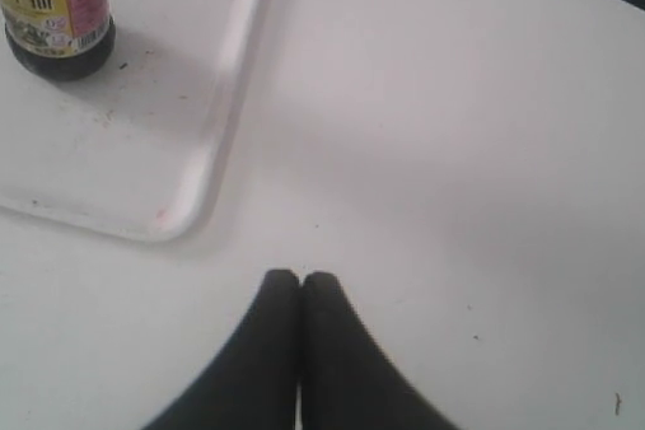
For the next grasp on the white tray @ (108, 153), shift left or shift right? Left!
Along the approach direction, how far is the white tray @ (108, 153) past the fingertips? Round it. 0.29 metres along the approach axis.
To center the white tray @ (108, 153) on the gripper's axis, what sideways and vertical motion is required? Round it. It's 0.12 metres left and 0.07 metres down.
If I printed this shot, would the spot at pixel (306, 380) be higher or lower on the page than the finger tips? The spot at pixel (306, 380) is lower in the shot.
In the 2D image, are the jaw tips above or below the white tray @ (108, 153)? In the 2D image, the jaw tips are below the white tray @ (108, 153).
